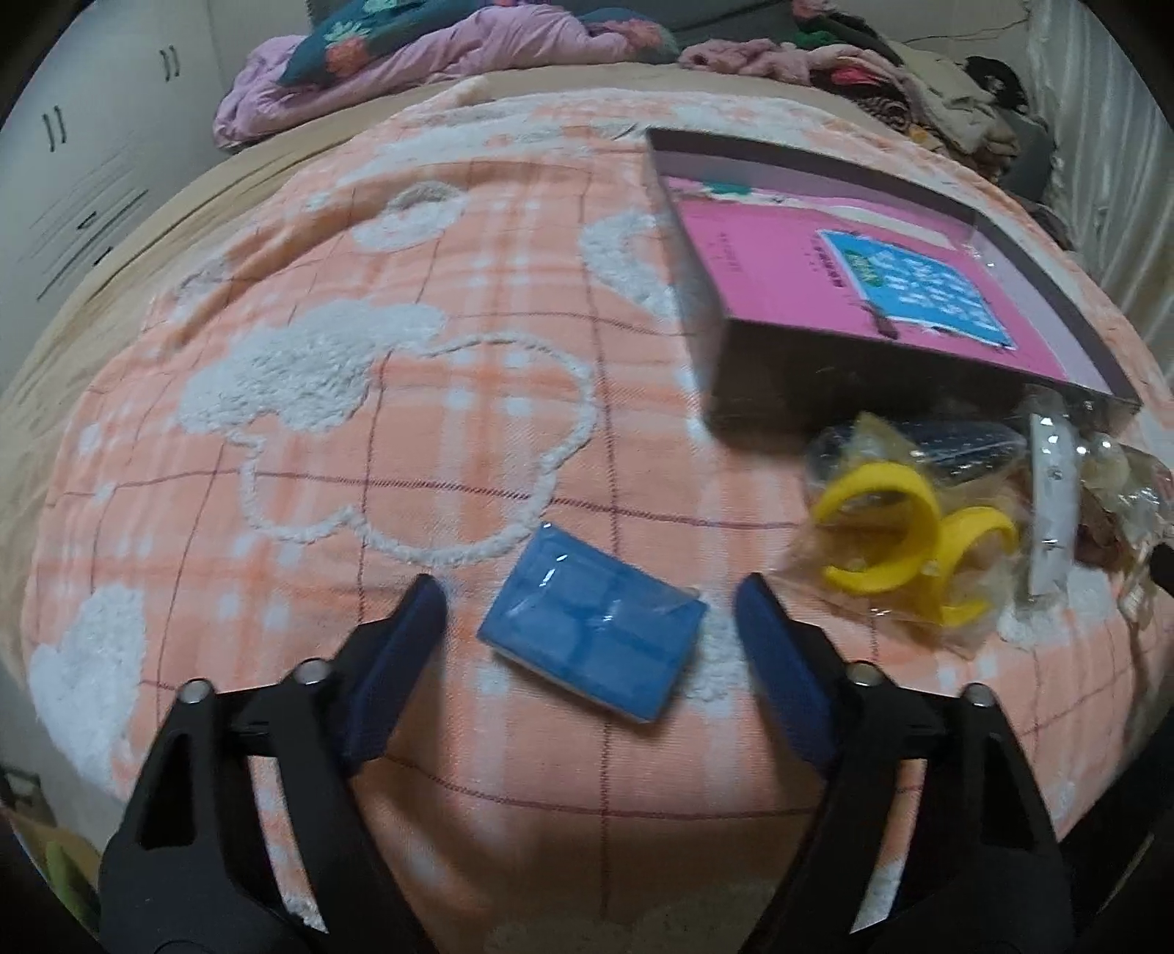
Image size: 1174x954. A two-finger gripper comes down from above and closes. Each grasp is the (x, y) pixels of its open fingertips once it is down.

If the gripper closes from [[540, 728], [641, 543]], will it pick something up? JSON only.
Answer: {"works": true}

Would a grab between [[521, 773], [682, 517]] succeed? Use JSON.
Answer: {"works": true}

